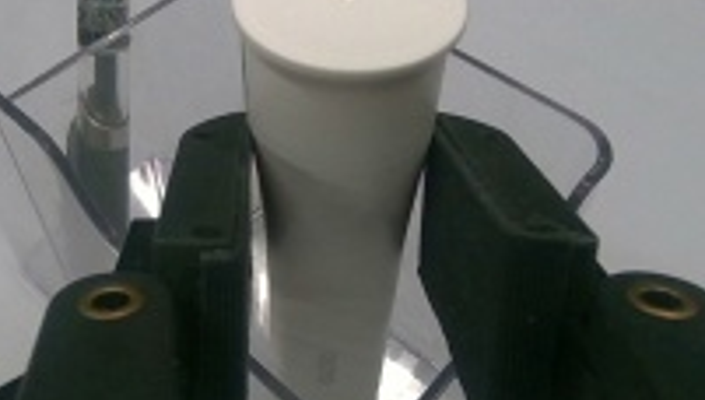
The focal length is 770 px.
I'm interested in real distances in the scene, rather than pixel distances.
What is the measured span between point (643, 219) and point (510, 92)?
0.422ft

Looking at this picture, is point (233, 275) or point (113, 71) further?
point (113, 71)

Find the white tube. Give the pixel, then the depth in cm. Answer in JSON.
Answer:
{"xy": [352, 114], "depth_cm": 7.8}

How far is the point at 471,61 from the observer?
13.6 centimetres

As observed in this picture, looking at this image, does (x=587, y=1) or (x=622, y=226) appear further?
(x=587, y=1)

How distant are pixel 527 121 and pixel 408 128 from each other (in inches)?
2.15

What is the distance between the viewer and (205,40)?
0.160 meters

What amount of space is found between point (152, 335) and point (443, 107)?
0.304 ft

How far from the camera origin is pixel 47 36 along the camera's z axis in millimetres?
174

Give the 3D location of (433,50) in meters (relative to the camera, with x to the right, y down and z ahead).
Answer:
(0.008, -0.015, 0.077)

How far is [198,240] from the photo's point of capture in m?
0.071

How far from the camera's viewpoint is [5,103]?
0.388ft

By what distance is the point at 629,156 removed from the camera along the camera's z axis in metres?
0.258

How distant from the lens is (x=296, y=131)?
81 mm

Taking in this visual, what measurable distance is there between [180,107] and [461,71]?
0.065 m

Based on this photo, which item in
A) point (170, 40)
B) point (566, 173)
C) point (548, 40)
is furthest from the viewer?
point (548, 40)

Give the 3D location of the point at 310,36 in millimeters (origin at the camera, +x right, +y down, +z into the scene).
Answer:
(-4, -16, 76)

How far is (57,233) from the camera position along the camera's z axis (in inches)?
5.64
